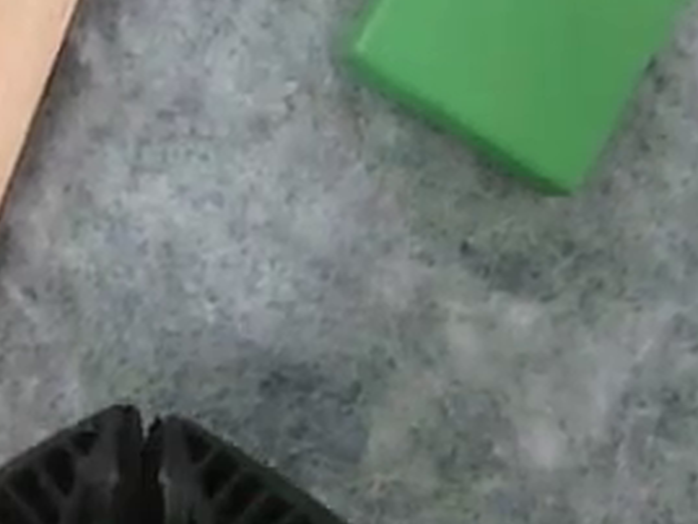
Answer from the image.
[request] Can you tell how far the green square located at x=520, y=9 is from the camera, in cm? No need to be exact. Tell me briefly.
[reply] Its depth is about 16 centimeters.
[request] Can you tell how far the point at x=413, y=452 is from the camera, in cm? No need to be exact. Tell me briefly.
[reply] Its depth is about 16 centimeters.
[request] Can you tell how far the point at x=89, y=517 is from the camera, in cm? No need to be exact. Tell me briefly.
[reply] Its depth is about 11 centimeters.
